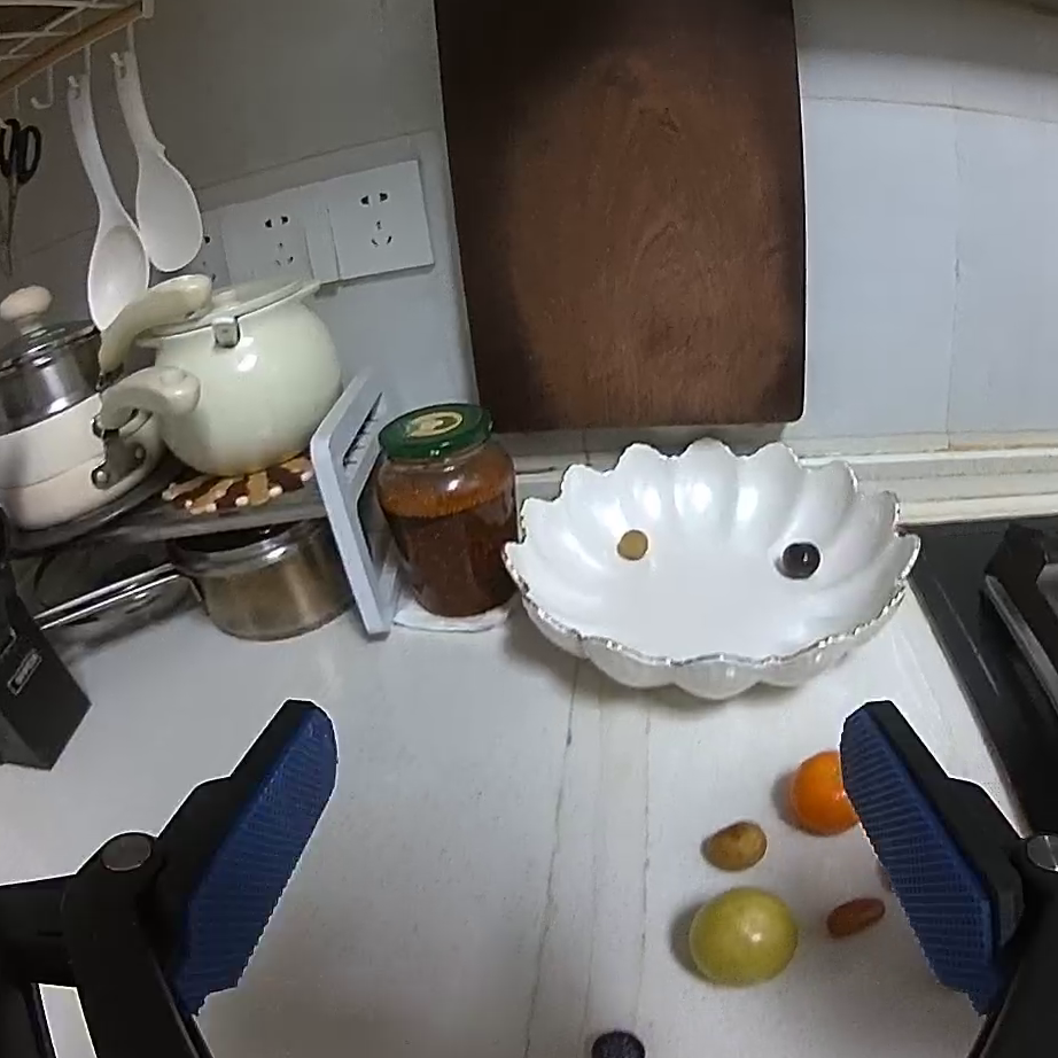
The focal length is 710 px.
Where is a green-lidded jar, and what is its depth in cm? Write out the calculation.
Position in the image: (445, 474)
Opposite edges: (390, 530), (514, 489)
Size in the image = sqrt((514 - 390)**2 + (530 - 489)**2) = 131 px
True size ~ 9.5 cm
Distance from the camera = focal length * true size / size in the image = 710 * 9.5 / 131 = 51.5 cm
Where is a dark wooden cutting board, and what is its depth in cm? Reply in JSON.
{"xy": [624, 126], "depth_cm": 46.7}
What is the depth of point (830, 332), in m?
0.564
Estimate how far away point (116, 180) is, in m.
0.437
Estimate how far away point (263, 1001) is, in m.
0.265
